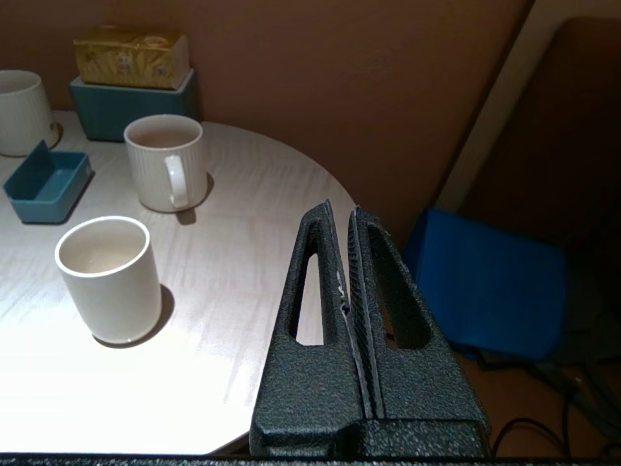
> Can you tell if the point at x=610, y=136 is closer to the camera than the point at x=149, y=437? (Y/N)
N
> Let me know the depth of the point at x=318, y=59. Round it.
About 28 inches
> The point at x=380, y=24 vs the point at x=390, y=113: is the first one nearer the camera? (Y/N)
Y
> How far off is the point at x=73, y=169 from whoever took this picture? Round it.
About 23 inches
> At what distance from the camera does the point at x=78, y=342 appear? Round it.
About 15 inches
